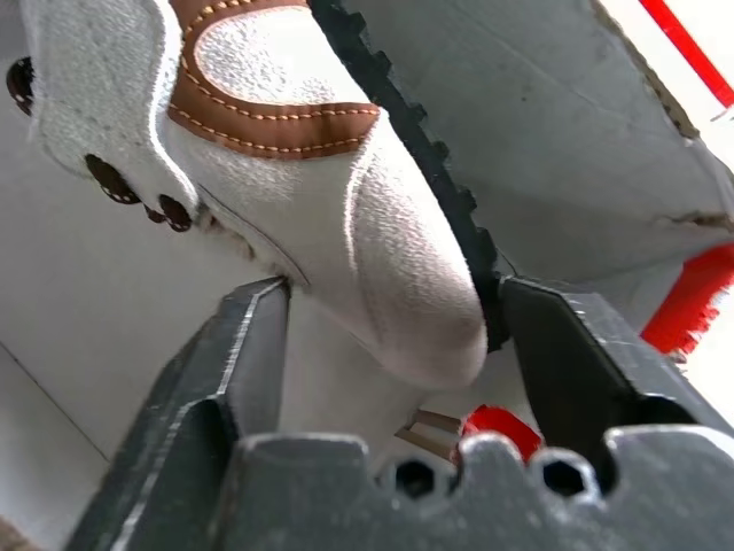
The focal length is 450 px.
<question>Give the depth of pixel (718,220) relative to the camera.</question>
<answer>About 4.6 in</answer>
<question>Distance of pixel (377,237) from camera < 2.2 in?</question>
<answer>No</answer>
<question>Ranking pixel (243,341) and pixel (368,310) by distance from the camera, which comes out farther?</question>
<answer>Pixel (368,310)</answer>
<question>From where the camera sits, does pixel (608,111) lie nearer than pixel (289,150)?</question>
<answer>No</answer>
